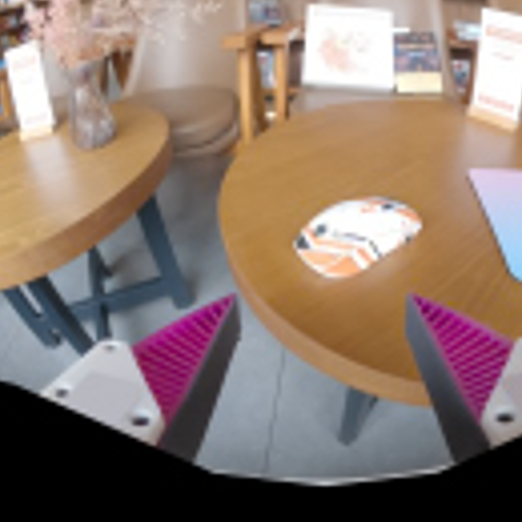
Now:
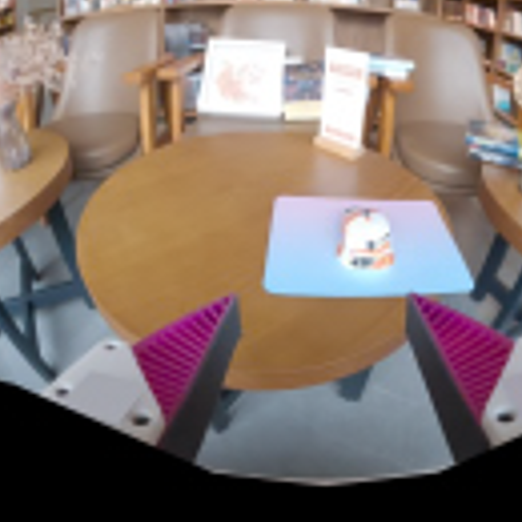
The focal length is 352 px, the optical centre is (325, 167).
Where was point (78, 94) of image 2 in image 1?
[152, 68]
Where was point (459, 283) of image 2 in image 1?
out of view
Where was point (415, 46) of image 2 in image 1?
hidden
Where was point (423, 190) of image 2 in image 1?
out of view
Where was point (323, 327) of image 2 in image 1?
out of view
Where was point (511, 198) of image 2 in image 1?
out of view
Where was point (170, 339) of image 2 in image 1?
on the gripper
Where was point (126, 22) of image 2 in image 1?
out of view
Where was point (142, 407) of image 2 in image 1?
on the gripper
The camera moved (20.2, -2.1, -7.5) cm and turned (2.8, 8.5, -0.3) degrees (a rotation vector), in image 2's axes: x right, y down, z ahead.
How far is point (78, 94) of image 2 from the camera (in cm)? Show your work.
Same point in image 1: (152, 68)
Lens distortion: too large to triangulate
Estimated depth ≈ 113.6 cm
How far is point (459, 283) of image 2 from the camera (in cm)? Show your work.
Same point in image 1: out of view, so can't triangulate
Estimated depth ≈ 40.8 cm
